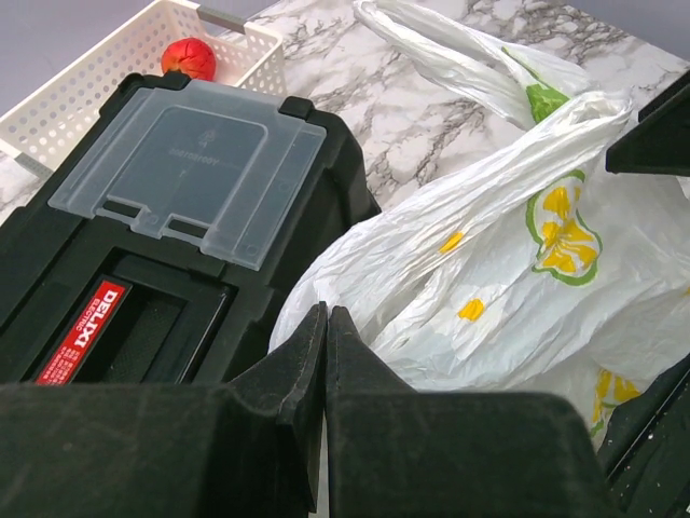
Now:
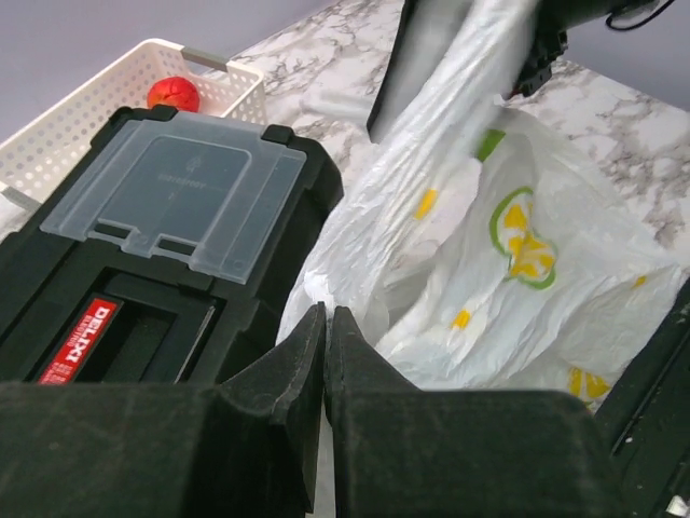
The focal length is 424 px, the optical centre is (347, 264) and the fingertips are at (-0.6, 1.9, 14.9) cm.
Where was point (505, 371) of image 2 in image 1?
[522, 371]
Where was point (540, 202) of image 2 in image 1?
[592, 189]
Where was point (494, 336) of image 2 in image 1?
[513, 332]
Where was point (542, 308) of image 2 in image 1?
[575, 306]
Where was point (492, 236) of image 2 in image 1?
[526, 218]
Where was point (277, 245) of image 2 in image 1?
[294, 230]
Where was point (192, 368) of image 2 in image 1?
[202, 358]
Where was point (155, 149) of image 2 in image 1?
[167, 121]
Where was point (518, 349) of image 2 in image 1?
[539, 348]
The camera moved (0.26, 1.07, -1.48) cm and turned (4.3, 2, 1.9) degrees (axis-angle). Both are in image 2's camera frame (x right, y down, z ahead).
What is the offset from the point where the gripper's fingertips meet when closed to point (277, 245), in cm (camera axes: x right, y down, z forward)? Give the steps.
Match in image 1: (294, 230)
Lens distortion: small
With the camera's turn undone = (294, 230) rotated by (-4.3, -2, -1.9) degrees = (279, 264)
Parallax in y = 264 − 245 = 19 px
Pixels from centre = 264 − 264 = 0 px
Depth = (focal length × move down − pixels from centre × move ahead) ÷ parallax = (424 × 1.07 − 0 × (-1.48)) ÷ 19 = (453.68 − 0) ÷ 19 = 453.68 ÷ 19 = 23.9 cm
Right of the camera = (x − centre x) × depth ÷ focal length = (277 − 347) × 23.9 ÷ 424 = -3.9 cm
Down from the camera = (y − centre y) × depth ÷ focal length = (245 − 264) × 23.9 ÷ 424 = -1.1 cm
Offset = (right, down, depth) − fingertips = (-3.9, -1.1, 23.9) − (-0.6, 1.9, 14.9) = (-3.3, -3.0, 9.0) cm
Between the fingers? no
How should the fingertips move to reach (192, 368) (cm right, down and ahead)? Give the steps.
Match in image 1: (202, 358)
Lens distortion: small
With the camera's turn undone = (202, 358) rotated by (-4.3, -2, -1.9) degrees = (186, 399)
Parallax in y = 399 − 368 = 31 px
Pixels from centre = 399 − 264 = 135 px
Depth = (focal length × move down − pixels from centre × move ahead) ÷ parallax = (424 × 1.07 − 135 × (-1.48)) ÷ 31 = (453.68 − (-199.8)) ÷ 31 = 653.48 ÷ 31 = 21.1 cm
Right of the camera = (x − centre x) × depth ÷ focal length = (192 − 347) × 21.1 ÷ 424 = -7.7 cm
Down from the camera = (y − centre y) × depth ÷ focal length = (368 − 264) × 21.1 ÷ 424 = 5.2 cm
Offset = (right, down, depth) − fingertips = (-7.7, 5.2, 21.1) − (-0.6, 1.9, 14.9) = (-7.1, 3.3, 6.2) cm
Between the fingers? no
